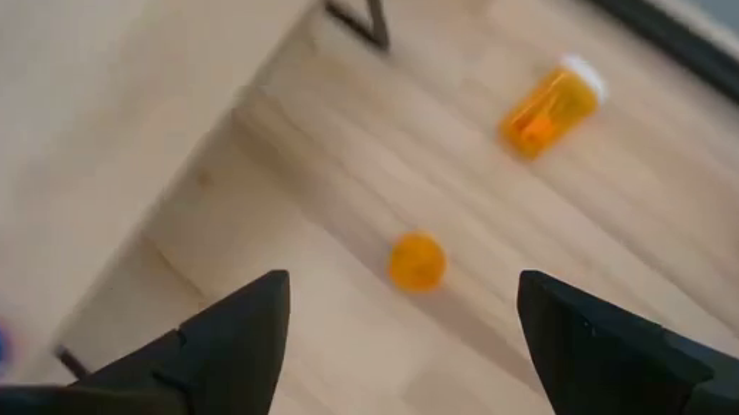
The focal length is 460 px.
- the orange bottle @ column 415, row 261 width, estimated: 0.04m
